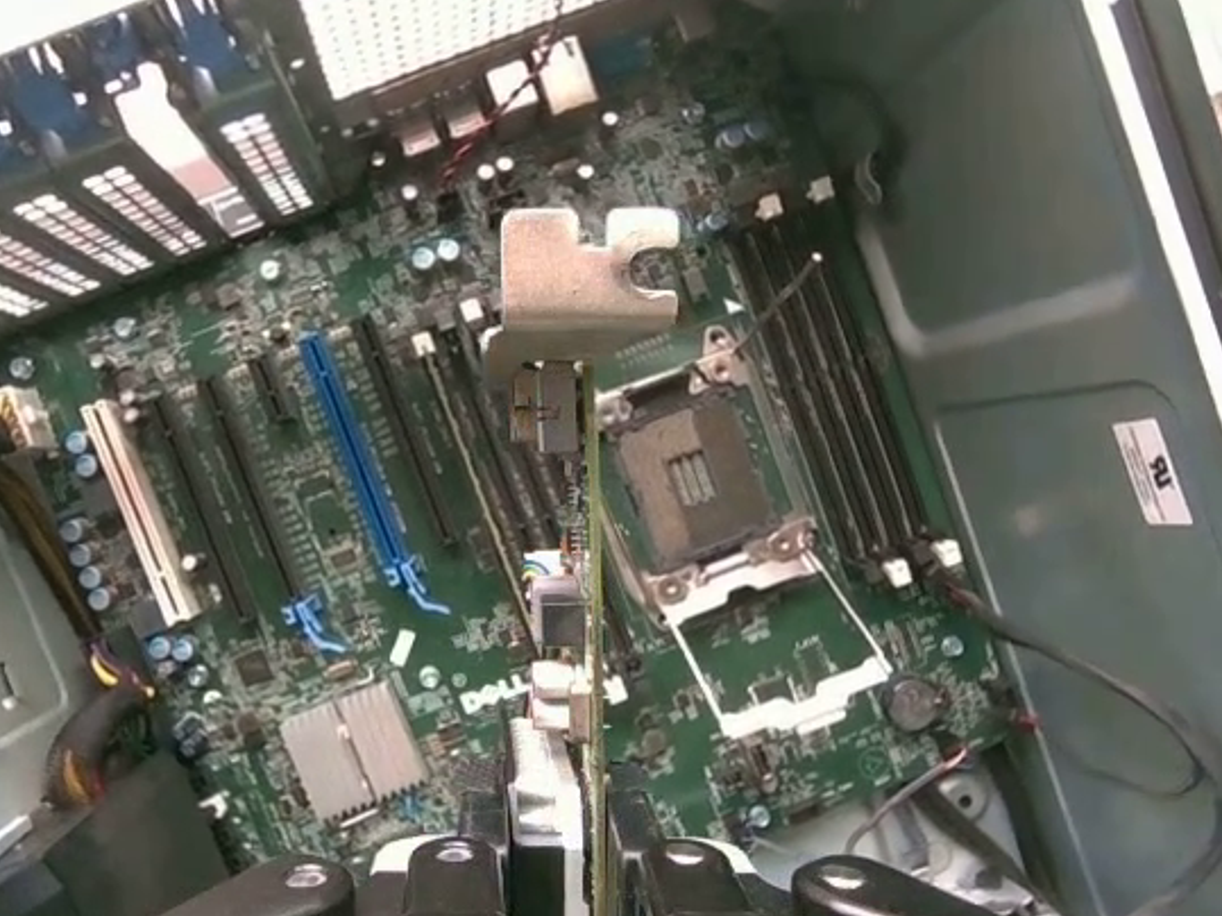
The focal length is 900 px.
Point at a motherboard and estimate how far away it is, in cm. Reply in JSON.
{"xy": [304, 504], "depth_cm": 33.8}
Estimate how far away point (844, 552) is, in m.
0.342
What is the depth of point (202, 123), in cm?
23.5
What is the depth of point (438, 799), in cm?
34.3
